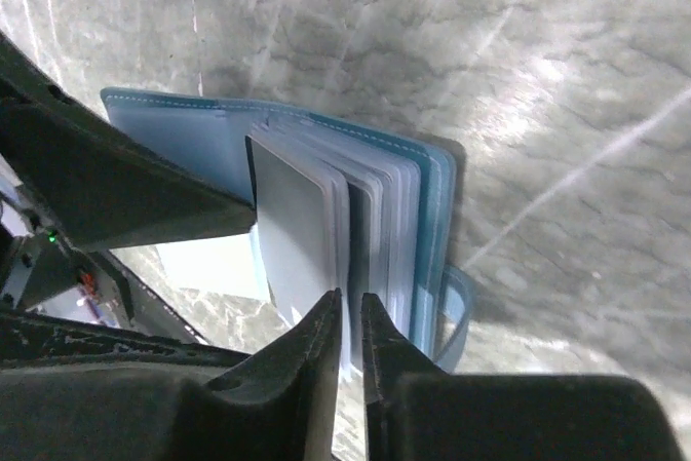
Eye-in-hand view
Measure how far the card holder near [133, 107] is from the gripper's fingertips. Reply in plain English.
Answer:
Straight-line range from the fingertips to the card holder near [133, 107]: 0.119m.
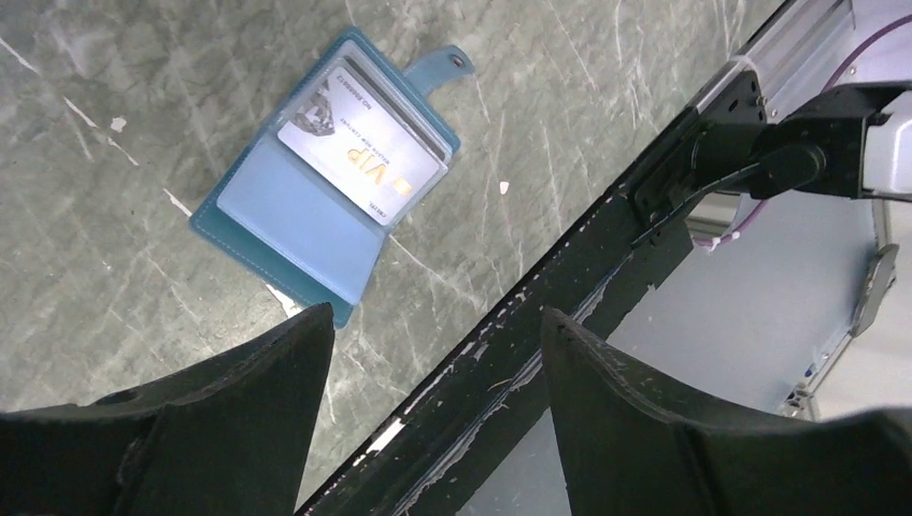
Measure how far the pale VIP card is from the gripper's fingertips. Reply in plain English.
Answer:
Straight-line range from the fingertips to the pale VIP card: 0.165m.
